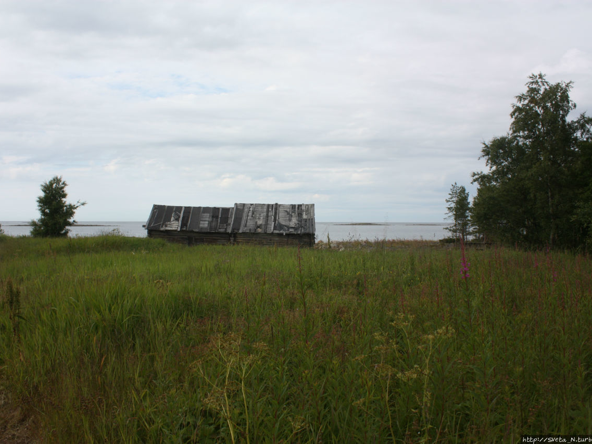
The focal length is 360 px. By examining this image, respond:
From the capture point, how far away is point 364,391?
9.34 ft

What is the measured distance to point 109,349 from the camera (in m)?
3.98

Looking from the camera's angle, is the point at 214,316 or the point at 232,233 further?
the point at 232,233

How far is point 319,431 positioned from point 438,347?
1.03m

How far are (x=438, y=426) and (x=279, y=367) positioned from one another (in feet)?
3.90

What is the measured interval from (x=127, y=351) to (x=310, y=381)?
2202 millimetres

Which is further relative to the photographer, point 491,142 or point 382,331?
point 491,142

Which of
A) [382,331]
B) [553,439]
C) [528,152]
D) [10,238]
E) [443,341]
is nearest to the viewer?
[553,439]

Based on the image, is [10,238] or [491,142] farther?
[491,142]

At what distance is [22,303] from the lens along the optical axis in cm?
531

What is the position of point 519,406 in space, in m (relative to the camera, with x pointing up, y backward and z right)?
(-1.27, -2.52, 1.53)

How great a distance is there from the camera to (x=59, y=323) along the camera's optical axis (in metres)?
4.43

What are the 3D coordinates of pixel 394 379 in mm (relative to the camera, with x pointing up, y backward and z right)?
(-1388, -3194, 863)

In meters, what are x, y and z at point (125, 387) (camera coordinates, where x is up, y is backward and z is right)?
(-1.56, -3.31, -1.60)

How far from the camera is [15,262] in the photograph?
949 cm

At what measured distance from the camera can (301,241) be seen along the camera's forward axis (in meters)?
20.5

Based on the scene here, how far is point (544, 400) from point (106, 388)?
356 centimetres

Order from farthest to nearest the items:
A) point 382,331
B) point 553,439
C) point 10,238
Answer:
point 10,238
point 382,331
point 553,439

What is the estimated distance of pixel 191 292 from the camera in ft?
18.2

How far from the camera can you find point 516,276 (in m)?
6.62

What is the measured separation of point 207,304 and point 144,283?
1.50 metres

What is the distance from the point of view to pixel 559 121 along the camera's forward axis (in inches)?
839

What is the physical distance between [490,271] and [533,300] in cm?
63
